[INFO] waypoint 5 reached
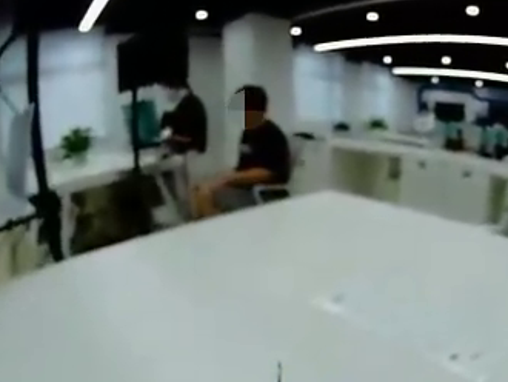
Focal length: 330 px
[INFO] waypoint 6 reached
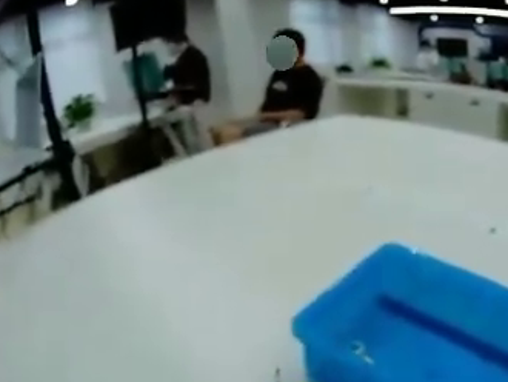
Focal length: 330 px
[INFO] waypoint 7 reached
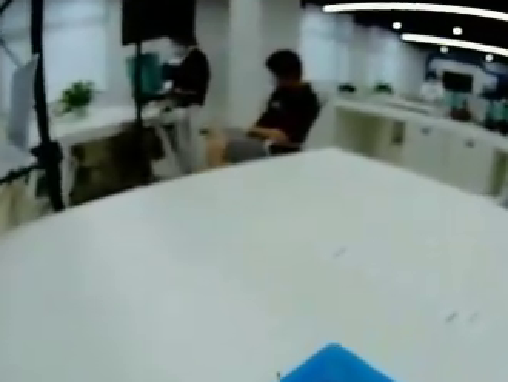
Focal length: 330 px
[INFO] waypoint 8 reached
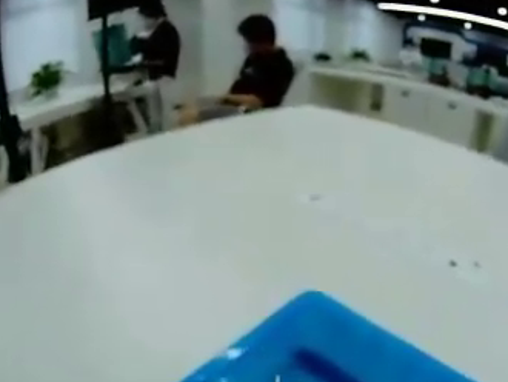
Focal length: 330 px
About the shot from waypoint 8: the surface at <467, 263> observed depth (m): 0.30
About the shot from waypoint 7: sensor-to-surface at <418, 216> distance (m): 0.62
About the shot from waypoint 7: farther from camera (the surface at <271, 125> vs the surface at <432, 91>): surface at <432, 91>
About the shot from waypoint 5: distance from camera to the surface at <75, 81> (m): 3.59
